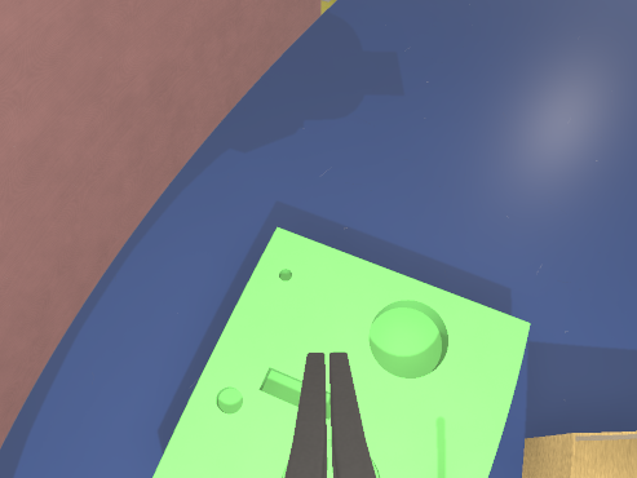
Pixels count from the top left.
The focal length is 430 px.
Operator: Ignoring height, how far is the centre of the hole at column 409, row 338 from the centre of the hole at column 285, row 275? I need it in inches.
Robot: 3.0
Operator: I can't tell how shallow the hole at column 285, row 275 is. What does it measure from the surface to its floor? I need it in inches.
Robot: 0.2
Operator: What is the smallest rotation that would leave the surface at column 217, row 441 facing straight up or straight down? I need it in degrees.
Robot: 0
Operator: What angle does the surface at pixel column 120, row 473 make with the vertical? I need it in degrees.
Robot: 90
